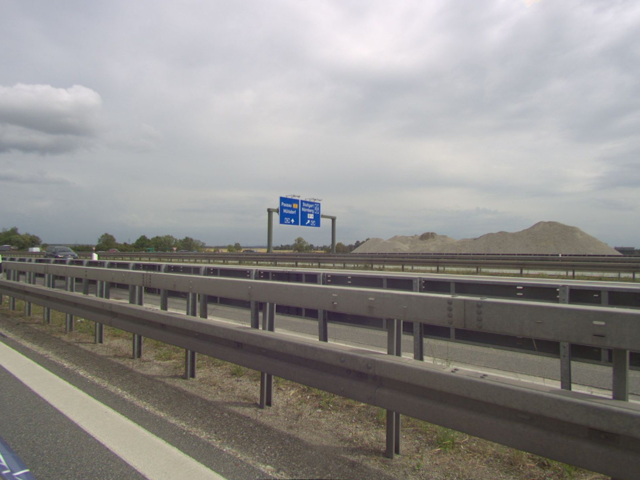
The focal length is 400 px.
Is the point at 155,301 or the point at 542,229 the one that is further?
the point at 542,229

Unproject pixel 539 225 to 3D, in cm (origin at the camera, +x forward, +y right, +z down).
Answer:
(7754, 4167, -272)

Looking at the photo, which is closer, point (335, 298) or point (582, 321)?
point (582, 321)

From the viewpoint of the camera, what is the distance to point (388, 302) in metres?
10.3

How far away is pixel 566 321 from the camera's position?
7793mm

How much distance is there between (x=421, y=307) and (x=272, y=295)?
453cm

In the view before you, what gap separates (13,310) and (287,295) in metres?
7.14

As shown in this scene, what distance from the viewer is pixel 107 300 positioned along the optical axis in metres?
10.8

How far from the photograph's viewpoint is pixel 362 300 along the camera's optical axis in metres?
10.8

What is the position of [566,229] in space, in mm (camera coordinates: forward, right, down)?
(73795, 44348, -1875)

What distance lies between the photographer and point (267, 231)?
2211 inches

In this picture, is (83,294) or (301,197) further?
(301,197)

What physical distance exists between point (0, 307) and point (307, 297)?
814 cm

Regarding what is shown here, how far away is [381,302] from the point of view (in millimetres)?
10398

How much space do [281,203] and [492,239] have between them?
45.2 m

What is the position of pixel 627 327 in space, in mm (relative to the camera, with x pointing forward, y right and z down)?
(7309, 5449, 1515)

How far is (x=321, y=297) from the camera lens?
37.6ft

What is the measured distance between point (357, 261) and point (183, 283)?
10.8m

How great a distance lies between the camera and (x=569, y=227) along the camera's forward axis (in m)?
73.9

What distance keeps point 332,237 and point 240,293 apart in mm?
55957

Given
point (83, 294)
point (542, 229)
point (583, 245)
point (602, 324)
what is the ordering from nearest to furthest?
point (602, 324) → point (83, 294) → point (583, 245) → point (542, 229)

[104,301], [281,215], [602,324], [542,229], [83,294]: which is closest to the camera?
[602,324]

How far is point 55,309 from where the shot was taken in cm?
1005
